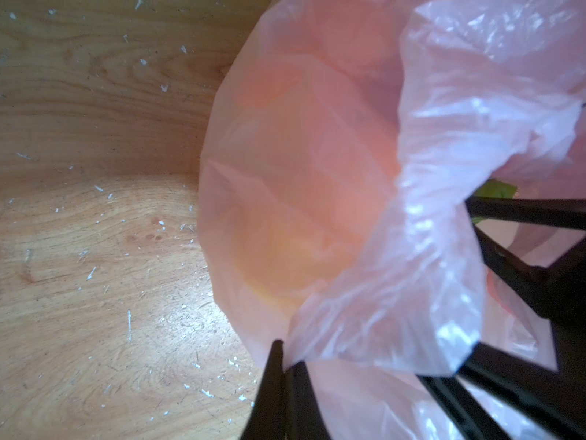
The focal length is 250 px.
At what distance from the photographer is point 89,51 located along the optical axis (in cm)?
14.1

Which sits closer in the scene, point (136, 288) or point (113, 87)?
point (113, 87)

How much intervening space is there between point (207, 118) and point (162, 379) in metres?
0.188

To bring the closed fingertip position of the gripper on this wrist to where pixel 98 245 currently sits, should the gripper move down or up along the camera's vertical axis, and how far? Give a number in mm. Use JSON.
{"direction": "up", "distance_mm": 32}

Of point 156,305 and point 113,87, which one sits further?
point 156,305

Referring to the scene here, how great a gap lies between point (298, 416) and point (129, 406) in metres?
0.192

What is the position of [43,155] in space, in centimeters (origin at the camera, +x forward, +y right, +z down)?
(14.1, -15.0, -3.6)

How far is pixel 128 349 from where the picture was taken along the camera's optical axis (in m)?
0.176

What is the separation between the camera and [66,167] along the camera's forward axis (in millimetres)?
146

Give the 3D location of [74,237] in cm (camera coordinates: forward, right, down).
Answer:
(15.3, -14.1, 1.0)

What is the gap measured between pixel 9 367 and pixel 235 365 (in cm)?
14.6

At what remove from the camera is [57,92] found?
0.455ft

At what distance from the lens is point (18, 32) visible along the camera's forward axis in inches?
5.04

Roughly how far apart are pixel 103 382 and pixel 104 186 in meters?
0.130

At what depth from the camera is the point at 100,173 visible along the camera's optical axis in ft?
0.502

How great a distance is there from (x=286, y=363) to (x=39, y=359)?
184 millimetres

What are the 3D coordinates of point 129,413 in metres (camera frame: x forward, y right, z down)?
(0.184, -0.123, 0.135)

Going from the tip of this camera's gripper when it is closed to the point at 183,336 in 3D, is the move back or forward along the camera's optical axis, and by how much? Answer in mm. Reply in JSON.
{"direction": "forward", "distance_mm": 95}

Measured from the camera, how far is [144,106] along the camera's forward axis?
0.157 m

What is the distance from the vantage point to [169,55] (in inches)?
6.21

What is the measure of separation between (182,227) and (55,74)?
11.1 cm

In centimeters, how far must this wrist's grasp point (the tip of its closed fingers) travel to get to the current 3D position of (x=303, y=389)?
2.6

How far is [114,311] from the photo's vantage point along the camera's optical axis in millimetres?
169

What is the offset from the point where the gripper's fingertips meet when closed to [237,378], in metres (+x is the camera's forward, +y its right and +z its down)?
(0.119, -0.044, 0.079)
